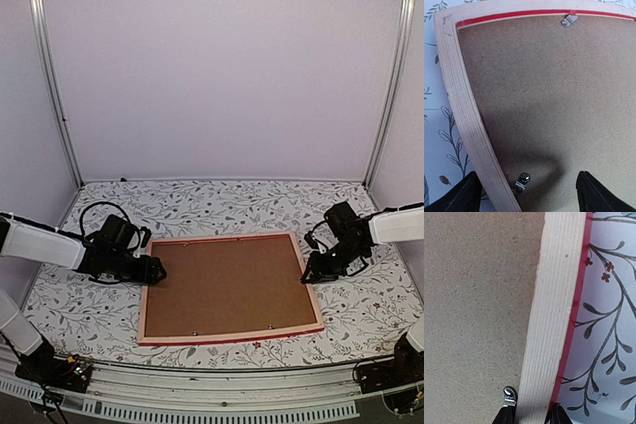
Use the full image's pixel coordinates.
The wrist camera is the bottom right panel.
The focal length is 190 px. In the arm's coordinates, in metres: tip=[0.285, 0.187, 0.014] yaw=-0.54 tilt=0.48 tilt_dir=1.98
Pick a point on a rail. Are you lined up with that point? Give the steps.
Rail: pixel (558, 285)
Where the gripper would land: (531, 414)
Gap right in the picture ≈ 0.015 m
Gap up in the picture ≈ 0.067 m
Picture right, in the arm's axes = (cos(yaw), sin(yaw)) = (cos(-0.54), sin(-0.54)) = (0.858, -0.514)
Picture up, in the arm's axes = (-sin(yaw), cos(yaw)) = (0.514, 0.858)
Move = gap right × picture right + gap up × picture up = 0.015 × (0.858, -0.514) + 0.067 × (0.514, 0.858) = (0.047, 0.050) m
Goal = tip + move = (0.285, 0.187) + (0.047, 0.050) = (0.332, 0.237) m
Length of the move = √(0.047² + 0.050²) = 0.069 m
Lined up (within 0.02 m)? 0.069 ≥ 0.02, so no
